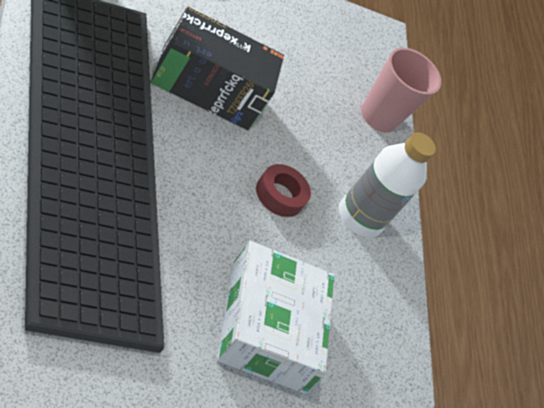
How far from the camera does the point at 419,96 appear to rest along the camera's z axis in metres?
1.530

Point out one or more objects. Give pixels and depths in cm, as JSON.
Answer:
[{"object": "cup", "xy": [399, 89], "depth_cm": 152.8}, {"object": "box", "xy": [218, 69], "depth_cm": 143.0}]

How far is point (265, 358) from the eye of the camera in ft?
4.159

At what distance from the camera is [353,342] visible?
1372 mm

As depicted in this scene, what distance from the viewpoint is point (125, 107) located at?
55.05 inches

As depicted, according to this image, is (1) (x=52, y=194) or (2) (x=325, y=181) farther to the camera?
(2) (x=325, y=181)

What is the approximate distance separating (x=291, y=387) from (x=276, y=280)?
4.10 inches

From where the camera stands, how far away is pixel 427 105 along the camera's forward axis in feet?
9.127

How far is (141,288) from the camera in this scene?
1.268m

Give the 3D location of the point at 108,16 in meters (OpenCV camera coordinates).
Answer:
(-0.178, -0.204, 1.472)

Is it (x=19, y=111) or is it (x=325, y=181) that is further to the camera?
(x=325, y=181)

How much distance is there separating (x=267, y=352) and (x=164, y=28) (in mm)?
442

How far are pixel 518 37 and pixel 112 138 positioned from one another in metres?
1.888

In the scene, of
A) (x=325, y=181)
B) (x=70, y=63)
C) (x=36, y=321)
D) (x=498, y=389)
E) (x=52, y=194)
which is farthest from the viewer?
(x=498, y=389)

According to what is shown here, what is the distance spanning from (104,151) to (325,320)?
0.905 feet

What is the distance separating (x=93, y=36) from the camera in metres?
1.443

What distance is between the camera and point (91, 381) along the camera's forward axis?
1203 mm

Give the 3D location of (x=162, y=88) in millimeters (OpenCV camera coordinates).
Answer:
(-118, -124, 1463)
